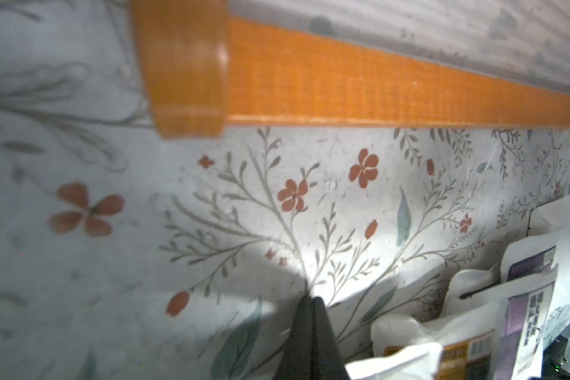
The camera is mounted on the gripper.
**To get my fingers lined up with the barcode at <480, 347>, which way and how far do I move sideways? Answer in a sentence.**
For the fingers to line up with the barcode at <480, 347>, the hand should shift 10.0 cm to the right.

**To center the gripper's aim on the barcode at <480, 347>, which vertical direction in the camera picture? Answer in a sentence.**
In the camera picture, the jaws need to travel toward the barcode at <480, 347> by going down.

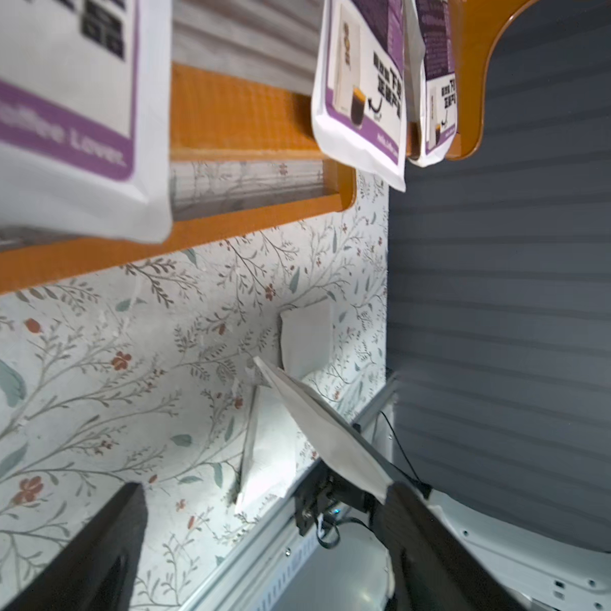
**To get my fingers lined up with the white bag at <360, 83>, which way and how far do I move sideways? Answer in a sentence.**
For the fingers to line up with the white bag at <360, 83>, the hand should shift 3.9 cm to the right.

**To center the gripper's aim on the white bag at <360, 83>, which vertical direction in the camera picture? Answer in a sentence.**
In the camera picture, the jaws need to travel toward the white bag at <360, 83> by going up.

